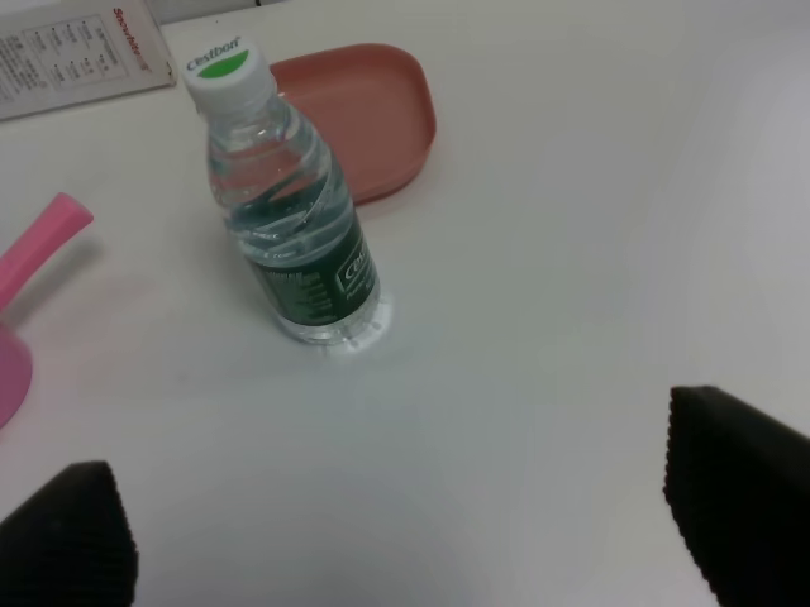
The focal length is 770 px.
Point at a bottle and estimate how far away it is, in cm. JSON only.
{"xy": [280, 190], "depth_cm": 29.6}
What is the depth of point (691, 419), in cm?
10.7
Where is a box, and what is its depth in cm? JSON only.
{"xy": [68, 51], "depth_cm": 49.3}
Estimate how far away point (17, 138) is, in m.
0.522
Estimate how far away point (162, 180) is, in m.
0.474
